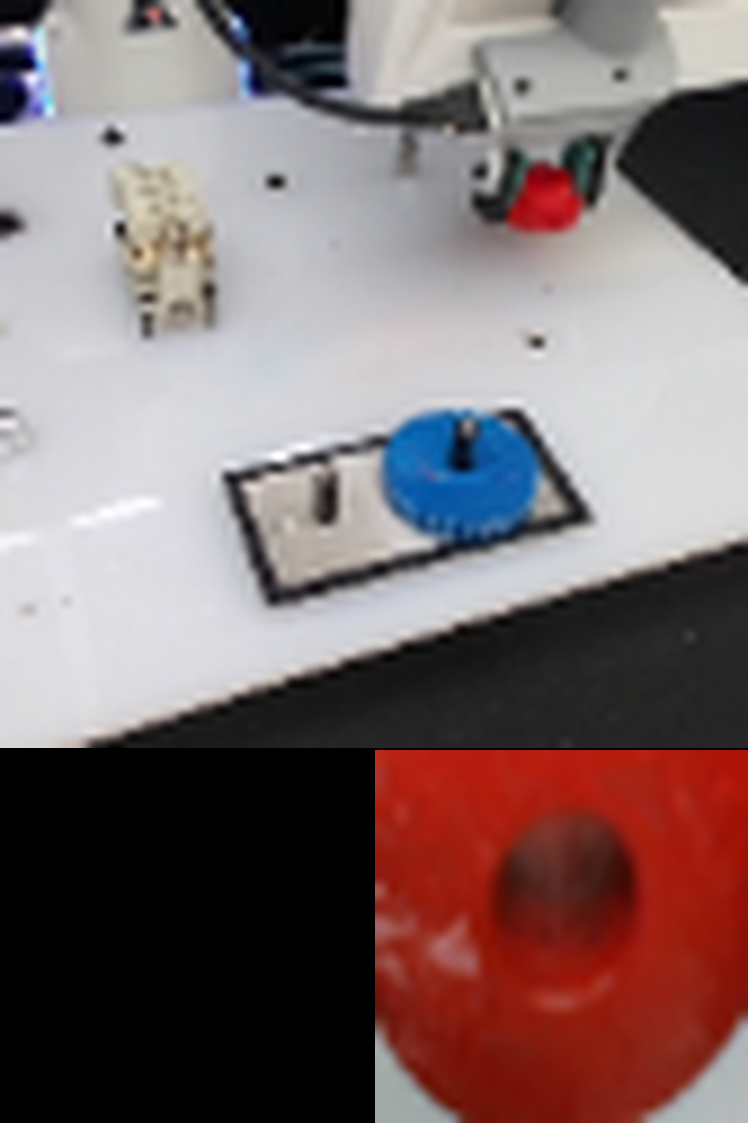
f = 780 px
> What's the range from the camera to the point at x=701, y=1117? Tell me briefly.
The estimated depth of the point at x=701, y=1117 from the camera is 0.307 m.
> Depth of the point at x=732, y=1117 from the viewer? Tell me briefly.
Relative to the camera, the point at x=732, y=1117 sits at a depth of 0.309 m.
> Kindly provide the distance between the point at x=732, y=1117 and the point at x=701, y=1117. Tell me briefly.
A string stretched from the point at x=732, y=1117 to the point at x=701, y=1117 would measure 0.013 m.
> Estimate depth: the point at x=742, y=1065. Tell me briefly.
Along the camera's viewing axis, the point at x=742, y=1065 is 0.302 m out.
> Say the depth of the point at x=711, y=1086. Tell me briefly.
The camera is separated from the point at x=711, y=1086 by 0.305 m.
